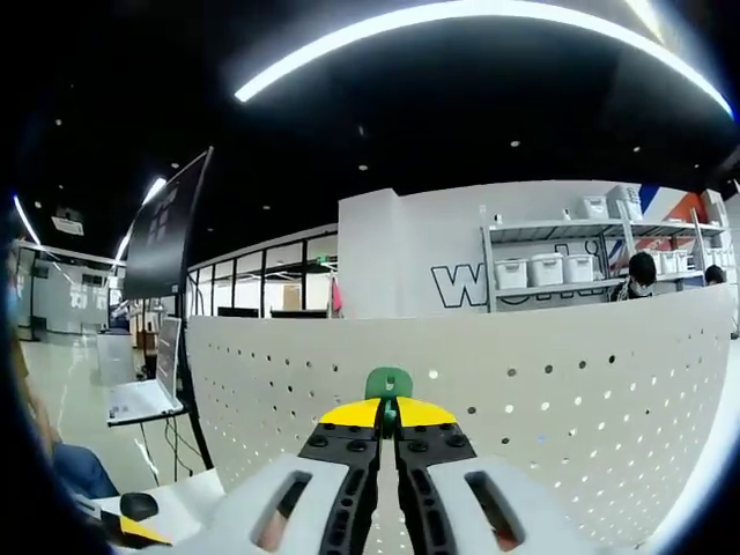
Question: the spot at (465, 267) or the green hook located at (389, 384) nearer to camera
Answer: the green hook located at (389, 384)

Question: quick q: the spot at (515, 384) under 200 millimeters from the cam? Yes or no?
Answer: yes

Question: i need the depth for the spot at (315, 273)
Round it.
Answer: 382 centimeters

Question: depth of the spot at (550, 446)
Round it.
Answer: 11 centimeters

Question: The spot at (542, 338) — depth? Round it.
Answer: 13 centimeters

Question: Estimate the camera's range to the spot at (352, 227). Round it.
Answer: 292 centimeters

